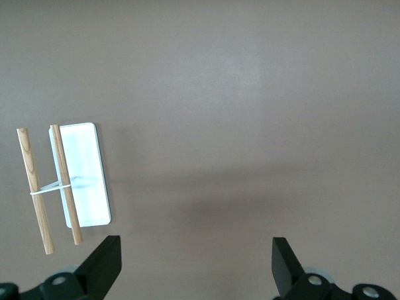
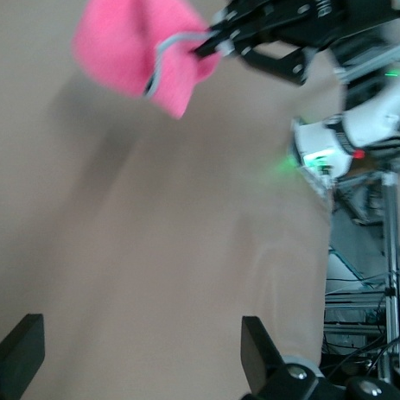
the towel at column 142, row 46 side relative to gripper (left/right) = Left.
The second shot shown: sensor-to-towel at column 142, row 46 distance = 37 cm.
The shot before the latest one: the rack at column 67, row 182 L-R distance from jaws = Left: 28 cm.
